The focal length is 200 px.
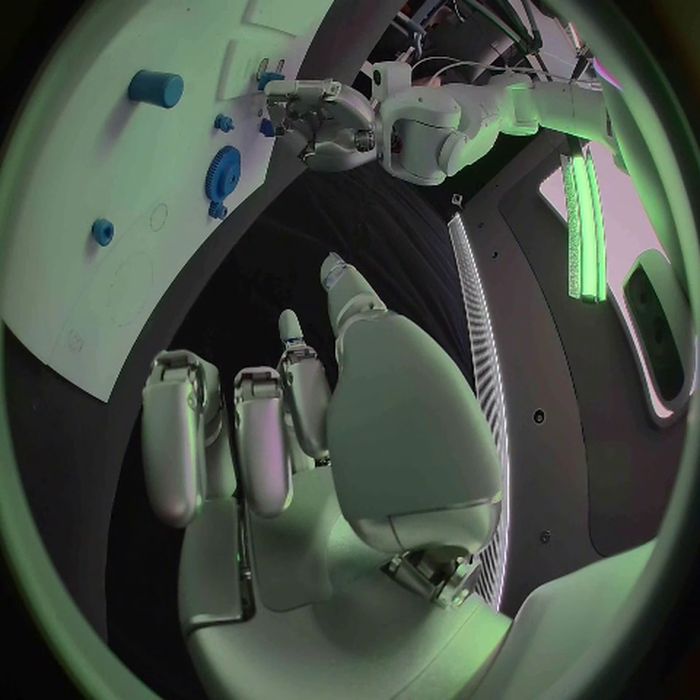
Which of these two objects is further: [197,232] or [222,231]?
[222,231]

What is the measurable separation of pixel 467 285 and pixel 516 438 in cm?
144.1

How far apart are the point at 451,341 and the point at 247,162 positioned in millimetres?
1372

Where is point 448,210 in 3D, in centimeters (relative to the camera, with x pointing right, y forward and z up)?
(170.6, 267.8, 182.9)

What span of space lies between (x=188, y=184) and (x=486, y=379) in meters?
1.681

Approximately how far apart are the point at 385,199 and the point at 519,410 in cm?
167.8

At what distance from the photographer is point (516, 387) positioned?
106.2 centimetres

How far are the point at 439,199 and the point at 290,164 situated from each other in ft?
10.324

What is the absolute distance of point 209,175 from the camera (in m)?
0.159

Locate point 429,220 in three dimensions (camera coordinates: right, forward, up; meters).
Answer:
(1.066, 2.149, 1.296)

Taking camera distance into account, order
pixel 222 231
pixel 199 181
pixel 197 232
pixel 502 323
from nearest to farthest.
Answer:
pixel 199 181, pixel 197 232, pixel 222 231, pixel 502 323

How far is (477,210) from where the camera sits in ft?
7.201

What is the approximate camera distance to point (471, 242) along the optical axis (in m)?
2.108

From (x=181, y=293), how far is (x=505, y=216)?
2842 mm

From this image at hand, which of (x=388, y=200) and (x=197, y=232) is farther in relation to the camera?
(x=388, y=200)

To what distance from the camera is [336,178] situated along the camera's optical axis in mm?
1127

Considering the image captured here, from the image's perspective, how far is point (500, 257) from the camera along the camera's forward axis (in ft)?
5.238

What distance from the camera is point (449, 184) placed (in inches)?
93.63

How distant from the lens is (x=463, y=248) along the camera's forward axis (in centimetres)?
221.9

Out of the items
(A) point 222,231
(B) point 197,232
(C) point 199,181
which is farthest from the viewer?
(A) point 222,231

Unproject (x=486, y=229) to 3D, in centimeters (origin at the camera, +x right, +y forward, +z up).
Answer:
(177.8, 192.7, 120.7)

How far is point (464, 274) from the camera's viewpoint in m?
2.008
